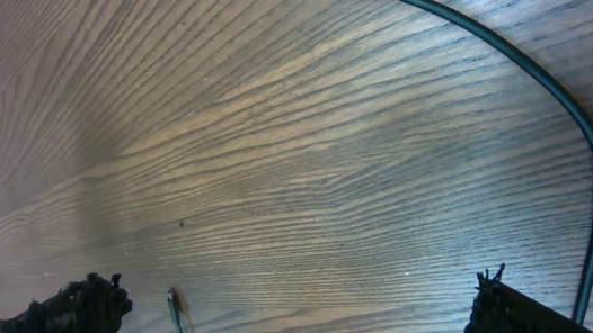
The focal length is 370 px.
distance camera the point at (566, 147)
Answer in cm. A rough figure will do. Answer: Around 16 cm.
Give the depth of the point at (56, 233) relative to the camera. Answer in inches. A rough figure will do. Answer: Around 18 in.
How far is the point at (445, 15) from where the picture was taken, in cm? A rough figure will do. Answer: Around 16 cm.
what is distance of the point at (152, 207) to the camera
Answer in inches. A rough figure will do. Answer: Around 13 in.
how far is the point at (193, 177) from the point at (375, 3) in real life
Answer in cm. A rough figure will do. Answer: Around 18 cm.
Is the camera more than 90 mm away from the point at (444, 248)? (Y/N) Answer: Y.
